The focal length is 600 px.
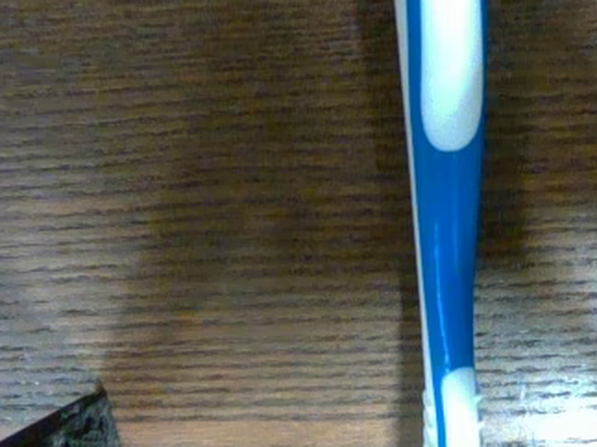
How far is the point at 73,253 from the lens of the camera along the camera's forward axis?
0.094 meters

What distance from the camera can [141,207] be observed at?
3.52 inches

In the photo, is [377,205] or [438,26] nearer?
[438,26]

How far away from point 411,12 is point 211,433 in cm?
7.4

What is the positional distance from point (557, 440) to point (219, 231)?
0.065 metres

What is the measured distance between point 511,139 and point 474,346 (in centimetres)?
3.3

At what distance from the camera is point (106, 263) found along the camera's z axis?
9.4 cm

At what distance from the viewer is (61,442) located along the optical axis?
0.275 ft

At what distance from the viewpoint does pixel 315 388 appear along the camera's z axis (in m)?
0.098

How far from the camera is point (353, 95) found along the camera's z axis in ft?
0.259

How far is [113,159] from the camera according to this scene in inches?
3.43

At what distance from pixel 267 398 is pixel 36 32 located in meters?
0.062

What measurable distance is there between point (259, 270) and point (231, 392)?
0.023 meters

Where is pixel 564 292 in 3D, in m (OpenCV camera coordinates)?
(0.040, 0.011, 0.085)

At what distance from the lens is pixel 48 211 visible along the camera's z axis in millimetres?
92

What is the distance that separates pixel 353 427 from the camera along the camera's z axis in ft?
0.327

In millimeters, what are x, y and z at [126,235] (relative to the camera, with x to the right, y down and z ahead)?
(-24, 2, 91)

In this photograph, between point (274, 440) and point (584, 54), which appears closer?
point (584, 54)

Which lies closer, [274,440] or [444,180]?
[444,180]

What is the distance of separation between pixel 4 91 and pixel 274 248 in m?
0.041

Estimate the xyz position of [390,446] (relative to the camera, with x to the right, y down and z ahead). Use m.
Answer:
(0.016, 0.037, 0.100)
